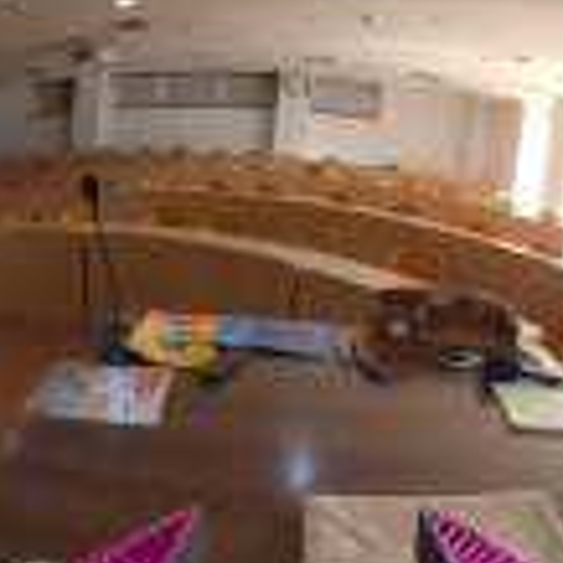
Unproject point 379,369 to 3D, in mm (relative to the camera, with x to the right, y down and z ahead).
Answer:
(216, 191, 970)

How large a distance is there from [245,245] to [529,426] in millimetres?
2227

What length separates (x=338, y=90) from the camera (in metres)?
6.85

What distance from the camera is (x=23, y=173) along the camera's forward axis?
537.9cm

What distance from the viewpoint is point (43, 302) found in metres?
3.15

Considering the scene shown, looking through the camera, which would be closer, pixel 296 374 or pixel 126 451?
pixel 126 451

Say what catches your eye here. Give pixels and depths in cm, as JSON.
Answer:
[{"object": "white sheet", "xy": [555, 410], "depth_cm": 82.2}, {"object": "long dark table", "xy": [255, 451], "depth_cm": 68.8}]

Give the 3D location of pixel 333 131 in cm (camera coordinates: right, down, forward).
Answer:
(78.4, -242.2, 695.1)

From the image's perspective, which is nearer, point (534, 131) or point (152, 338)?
point (152, 338)

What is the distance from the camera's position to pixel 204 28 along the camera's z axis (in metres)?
3.61

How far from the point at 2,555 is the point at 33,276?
3.12 meters

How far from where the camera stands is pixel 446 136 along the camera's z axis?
6.72 metres

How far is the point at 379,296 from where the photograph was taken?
1150 mm

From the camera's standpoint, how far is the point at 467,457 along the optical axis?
0.69 m

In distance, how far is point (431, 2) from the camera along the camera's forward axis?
2.29 meters

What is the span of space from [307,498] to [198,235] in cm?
260.9

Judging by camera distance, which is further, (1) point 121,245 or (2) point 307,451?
(1) point 121,245

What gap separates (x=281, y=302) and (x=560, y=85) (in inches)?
158.91
